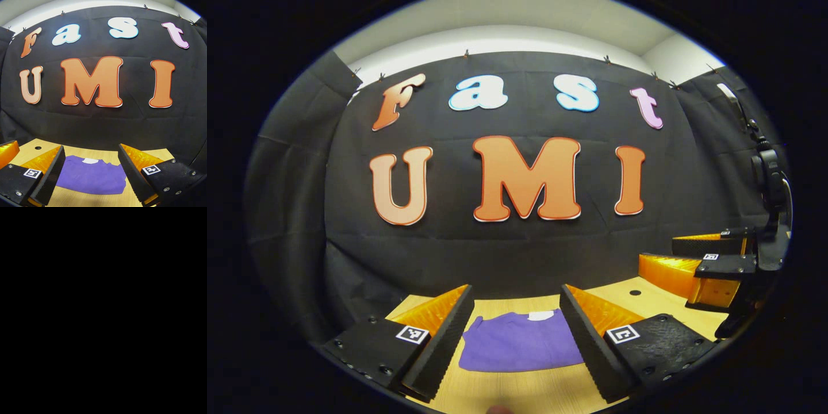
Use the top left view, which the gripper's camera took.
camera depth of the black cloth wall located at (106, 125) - 63 centimeters.
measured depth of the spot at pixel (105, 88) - 55 centimeters.
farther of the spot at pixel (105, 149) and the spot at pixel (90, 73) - The spot at pixel (105, 149).
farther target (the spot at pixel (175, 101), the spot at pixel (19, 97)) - The spot at pixel (19, 97).
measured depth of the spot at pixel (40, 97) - 61 centimeters.
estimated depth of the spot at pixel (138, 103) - 57 centimeters.
